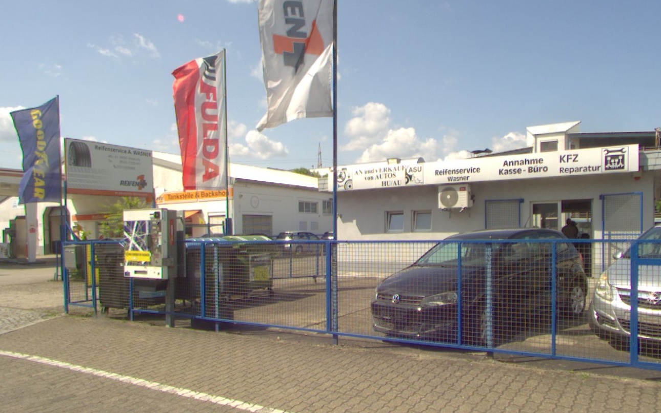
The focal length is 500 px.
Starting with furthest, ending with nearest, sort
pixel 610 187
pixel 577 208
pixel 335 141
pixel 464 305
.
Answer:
pixel 577 208, pixel 610 187, pixel 335 141, pixel 464 305

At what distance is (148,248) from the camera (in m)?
7.82

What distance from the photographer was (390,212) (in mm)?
16615

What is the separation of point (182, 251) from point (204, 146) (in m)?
5.69

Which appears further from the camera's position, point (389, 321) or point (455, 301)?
point (389, 321)

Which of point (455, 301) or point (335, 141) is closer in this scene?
point (455, 301)

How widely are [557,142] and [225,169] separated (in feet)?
228

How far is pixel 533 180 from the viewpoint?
13.8 metres

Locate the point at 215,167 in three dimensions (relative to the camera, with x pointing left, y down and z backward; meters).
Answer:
(2.96, -0.96, -13.20)

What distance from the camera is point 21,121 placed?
1745 cm

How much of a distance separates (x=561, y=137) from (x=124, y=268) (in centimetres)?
7446

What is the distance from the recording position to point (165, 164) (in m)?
33.8

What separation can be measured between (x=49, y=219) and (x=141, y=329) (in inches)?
1599

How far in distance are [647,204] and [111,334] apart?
1229 cm

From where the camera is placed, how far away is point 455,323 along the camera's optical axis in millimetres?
5981

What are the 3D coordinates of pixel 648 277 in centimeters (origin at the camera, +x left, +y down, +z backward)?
(-287, 61, -438)

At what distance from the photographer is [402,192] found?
52.8ft

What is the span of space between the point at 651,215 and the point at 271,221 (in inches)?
950

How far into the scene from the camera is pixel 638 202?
12.4m

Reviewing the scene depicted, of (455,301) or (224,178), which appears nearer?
(455,301)

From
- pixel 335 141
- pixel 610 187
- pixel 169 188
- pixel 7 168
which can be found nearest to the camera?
pixel 335 141

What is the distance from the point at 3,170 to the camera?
27.6 metres

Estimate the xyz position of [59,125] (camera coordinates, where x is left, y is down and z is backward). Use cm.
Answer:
(921, -263, -1784)
